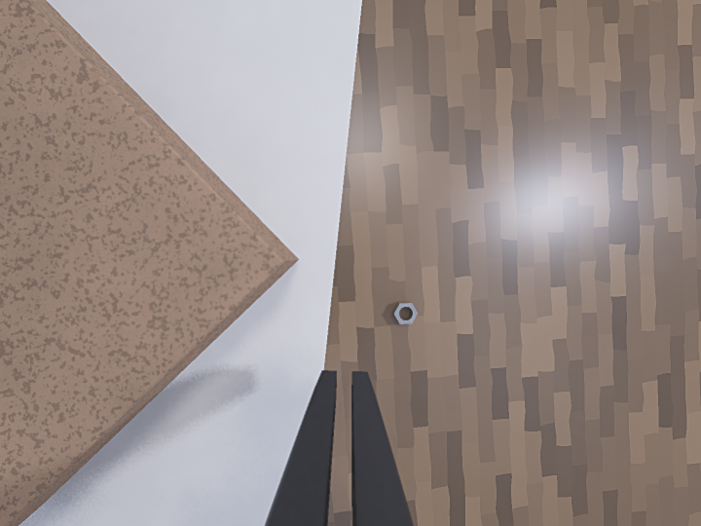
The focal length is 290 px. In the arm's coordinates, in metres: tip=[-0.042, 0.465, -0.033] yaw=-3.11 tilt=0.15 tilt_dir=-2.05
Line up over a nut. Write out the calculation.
Nut: at (409, 318)
Where the gripper would land: (338, 343)
Offset right in the image ≈ 0.043 m
Offset up in the image ≈ 0.018 m
Image right, in the arm's axes = (cos(yaw), sin(yaw)) = (cos(-3.11), sin(-3.11)) = (-1.000, -0.032)
Image up, in the arm's axes = (-sin(yaw), cos(yaw)) = (0.032, -1.000)
Move = offset right × image right + offset up × image up = 0.043 × (-1.000, -0.032) + 0.018 × (0.032, -1.000) = (-0.042, -0.019) m
Target = tip + move = (-0.042, 0.465) + (-0.042, -0.019) = (-0.084, 0.446) m
Distance to move = √((-0.042)² + (-0.019)²) = 0.046 m
Already lined up (within 0.02 m)? 0.046 ≥ 0.02, so no
